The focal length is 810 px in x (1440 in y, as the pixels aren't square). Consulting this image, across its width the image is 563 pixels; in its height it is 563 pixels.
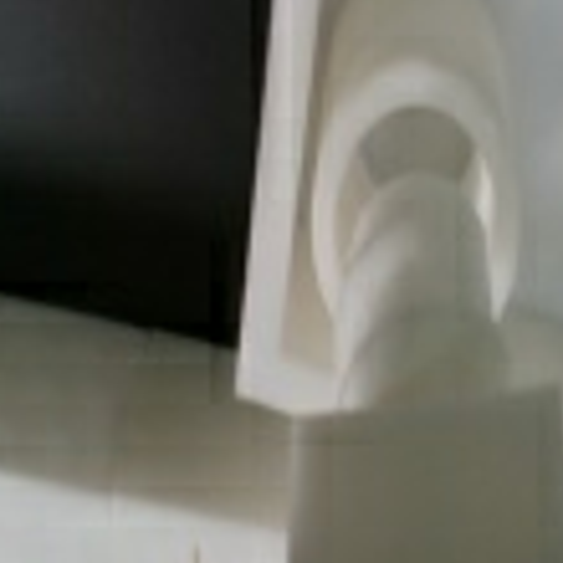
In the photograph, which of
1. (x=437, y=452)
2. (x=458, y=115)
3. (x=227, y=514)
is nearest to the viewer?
(x=437, y=452)

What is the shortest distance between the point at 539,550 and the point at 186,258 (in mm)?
108

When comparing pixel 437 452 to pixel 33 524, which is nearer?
pixel 437 452

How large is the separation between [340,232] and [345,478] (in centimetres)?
5.2

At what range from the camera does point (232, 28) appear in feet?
0.501

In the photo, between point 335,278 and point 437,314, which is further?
point 335,278

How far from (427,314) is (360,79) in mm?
40

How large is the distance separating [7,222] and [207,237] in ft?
0.132

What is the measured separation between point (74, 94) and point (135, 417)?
36mm

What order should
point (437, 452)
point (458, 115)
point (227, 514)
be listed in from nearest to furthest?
1. point (437, 452)
2. point (458, 115)
3. point (227, 514)

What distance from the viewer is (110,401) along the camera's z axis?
0.164 meters

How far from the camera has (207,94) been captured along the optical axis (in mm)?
158

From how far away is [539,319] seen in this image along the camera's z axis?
0.160 metres

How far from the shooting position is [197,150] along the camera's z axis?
16.2 cm

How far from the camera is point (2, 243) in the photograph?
0.174m

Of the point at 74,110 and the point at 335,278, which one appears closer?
the point at 335,278

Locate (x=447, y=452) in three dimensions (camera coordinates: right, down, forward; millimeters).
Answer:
(16, 9, 77)

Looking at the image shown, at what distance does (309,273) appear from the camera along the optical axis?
13.7 centimetres

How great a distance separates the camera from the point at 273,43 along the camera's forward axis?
12.1 centimetres

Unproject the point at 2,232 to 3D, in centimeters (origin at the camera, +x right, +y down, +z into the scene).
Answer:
(-5.6, -0.5, 17.4)

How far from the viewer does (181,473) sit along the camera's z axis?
15.6 cm

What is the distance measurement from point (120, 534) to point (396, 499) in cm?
8.8

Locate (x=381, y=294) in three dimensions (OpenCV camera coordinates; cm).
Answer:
(1.1, 0.1, 9.2)
